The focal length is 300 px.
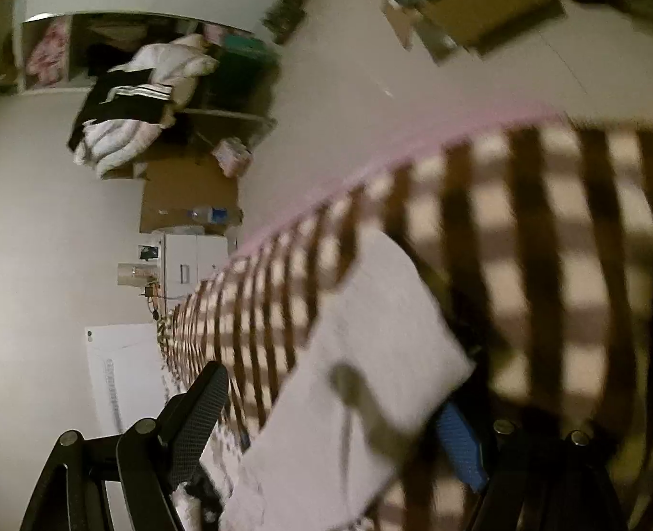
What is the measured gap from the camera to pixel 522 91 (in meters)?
0.409

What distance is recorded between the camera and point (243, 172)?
143.9cm

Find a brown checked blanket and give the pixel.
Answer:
[540,229]

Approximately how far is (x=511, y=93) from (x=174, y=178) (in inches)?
58.82

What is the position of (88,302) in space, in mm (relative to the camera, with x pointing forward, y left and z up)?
(1255, 1330, -182)

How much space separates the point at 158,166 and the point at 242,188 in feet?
1.583

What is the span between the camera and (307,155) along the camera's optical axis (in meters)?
0.990

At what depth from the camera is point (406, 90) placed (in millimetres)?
649

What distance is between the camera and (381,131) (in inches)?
28.48

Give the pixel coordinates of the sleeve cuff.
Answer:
[373, 369]

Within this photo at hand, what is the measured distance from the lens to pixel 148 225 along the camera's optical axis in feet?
4.544

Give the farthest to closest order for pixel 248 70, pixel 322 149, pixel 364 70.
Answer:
pixel 248 70 > pixel 322 149 > pixel 364 70

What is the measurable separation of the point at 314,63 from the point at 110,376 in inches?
70.24

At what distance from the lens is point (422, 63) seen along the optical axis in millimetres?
602

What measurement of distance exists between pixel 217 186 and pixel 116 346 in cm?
104.4

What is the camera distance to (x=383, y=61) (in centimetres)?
70.6

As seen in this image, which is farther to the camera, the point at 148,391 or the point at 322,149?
the point at 148,391

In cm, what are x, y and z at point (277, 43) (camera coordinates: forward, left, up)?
(130.1, 26.8, 124.9)

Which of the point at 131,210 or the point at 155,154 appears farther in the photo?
the point at 131,210
